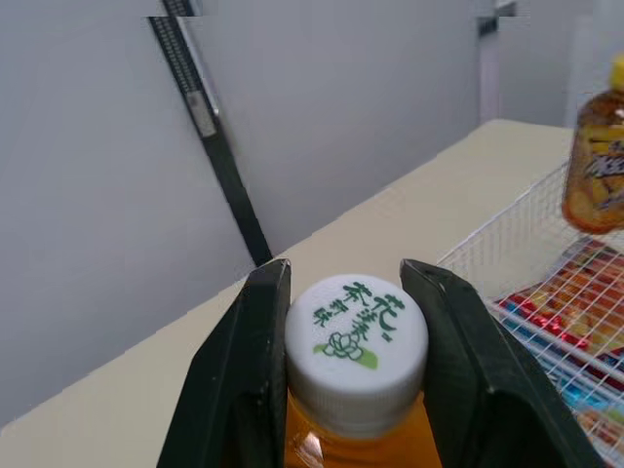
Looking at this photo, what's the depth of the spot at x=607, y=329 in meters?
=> 0.345
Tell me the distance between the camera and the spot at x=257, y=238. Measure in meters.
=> 0.841
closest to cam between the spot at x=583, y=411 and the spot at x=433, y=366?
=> spot at x=433, y=366
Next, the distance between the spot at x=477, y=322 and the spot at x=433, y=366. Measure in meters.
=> 0.014
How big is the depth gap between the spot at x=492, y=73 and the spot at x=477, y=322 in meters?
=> 0.949
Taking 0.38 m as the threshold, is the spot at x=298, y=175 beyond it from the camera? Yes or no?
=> Yes.
